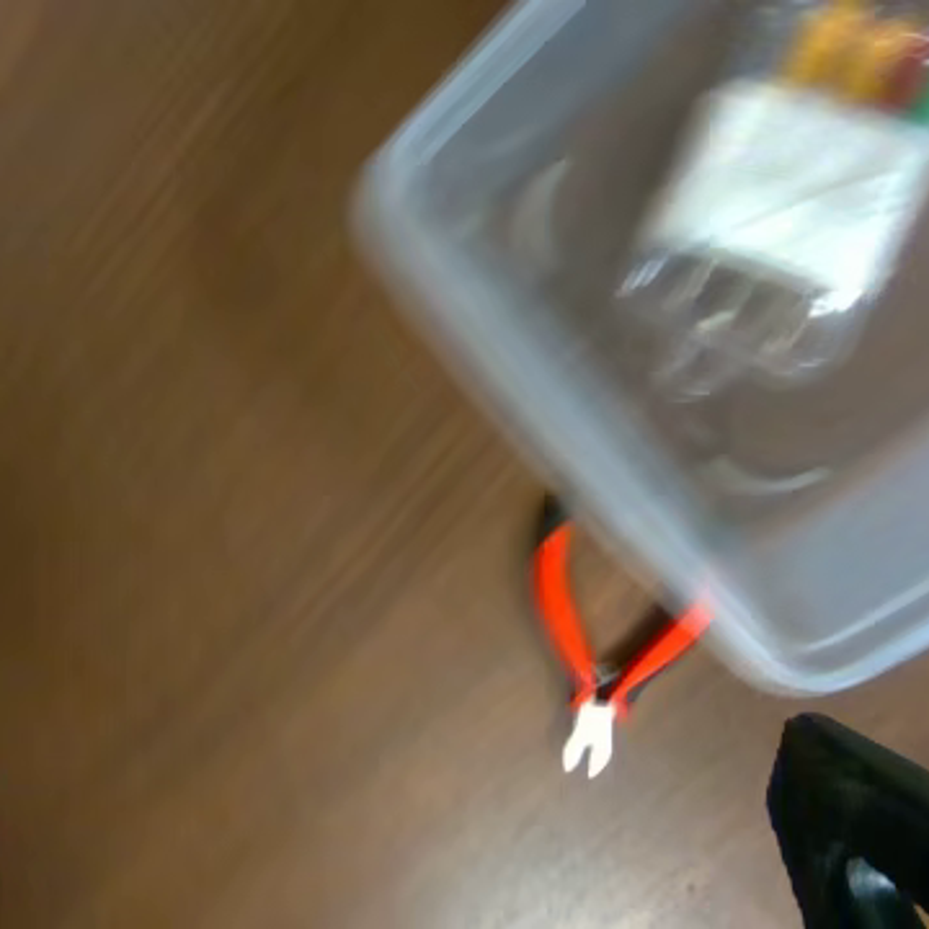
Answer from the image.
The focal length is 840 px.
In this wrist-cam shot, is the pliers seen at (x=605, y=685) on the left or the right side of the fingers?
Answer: Right.
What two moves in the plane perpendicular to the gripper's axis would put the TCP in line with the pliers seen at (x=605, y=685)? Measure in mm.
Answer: 89mm right / 153mm down.
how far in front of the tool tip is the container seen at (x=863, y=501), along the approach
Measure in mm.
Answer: 188mm.
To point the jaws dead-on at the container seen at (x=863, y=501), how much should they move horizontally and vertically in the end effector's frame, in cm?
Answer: 17.0cm right / 6.8cm down.
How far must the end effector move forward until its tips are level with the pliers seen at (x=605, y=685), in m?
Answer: 0.191m.
